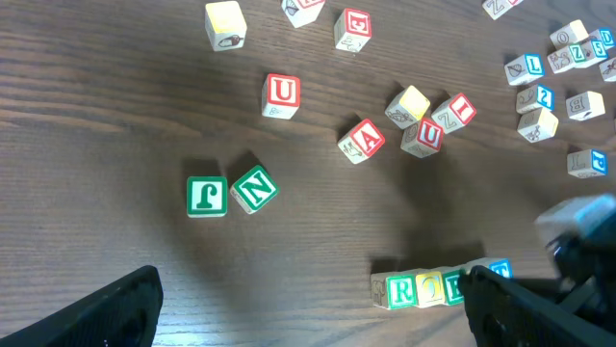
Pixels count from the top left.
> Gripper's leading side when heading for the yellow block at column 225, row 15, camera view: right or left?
left
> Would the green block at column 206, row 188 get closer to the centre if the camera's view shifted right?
no
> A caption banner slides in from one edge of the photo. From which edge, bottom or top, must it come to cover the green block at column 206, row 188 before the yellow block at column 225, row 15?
bottom
